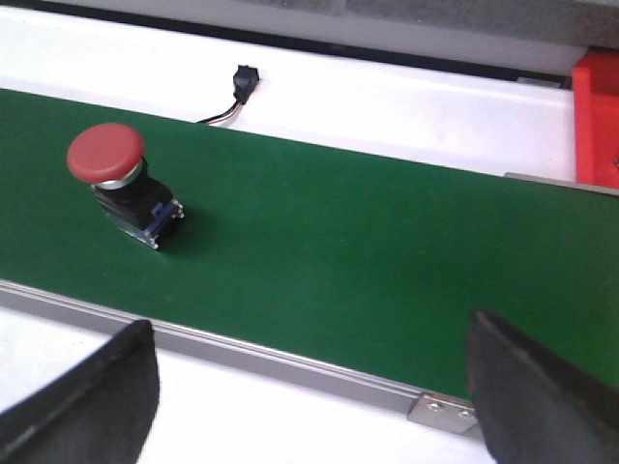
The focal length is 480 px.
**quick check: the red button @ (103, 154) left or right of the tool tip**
Left.

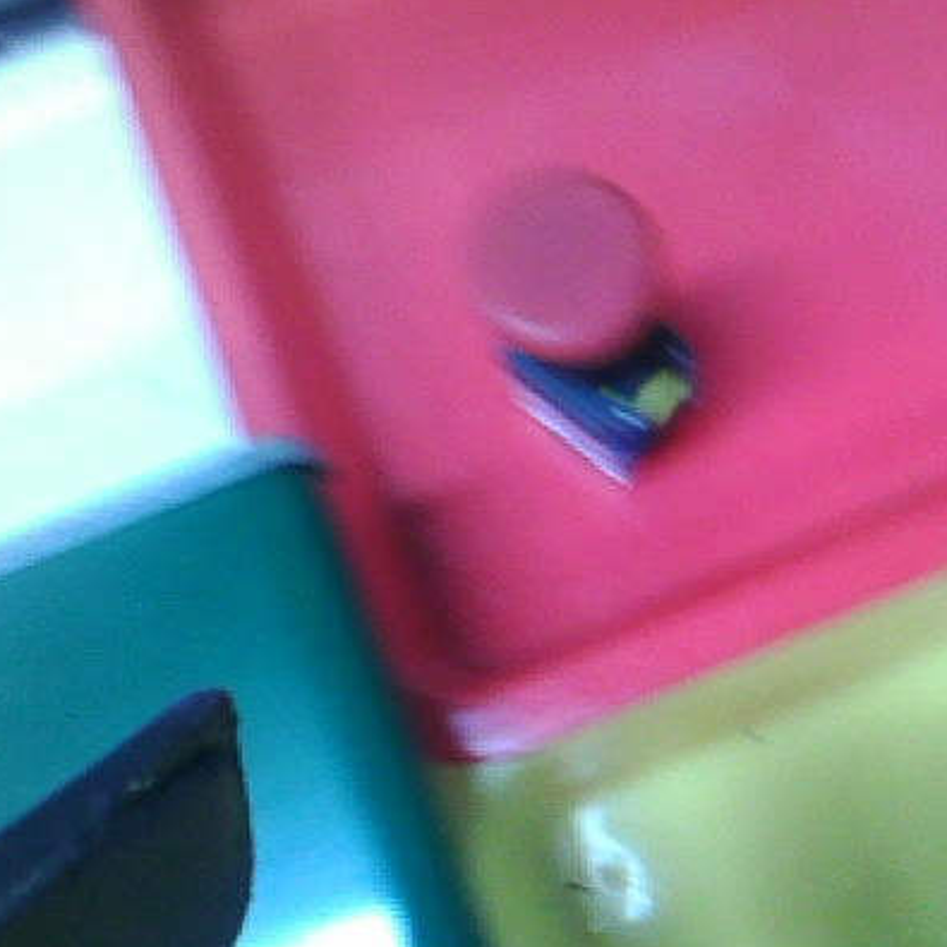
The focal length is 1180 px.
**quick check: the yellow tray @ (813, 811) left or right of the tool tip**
Right.

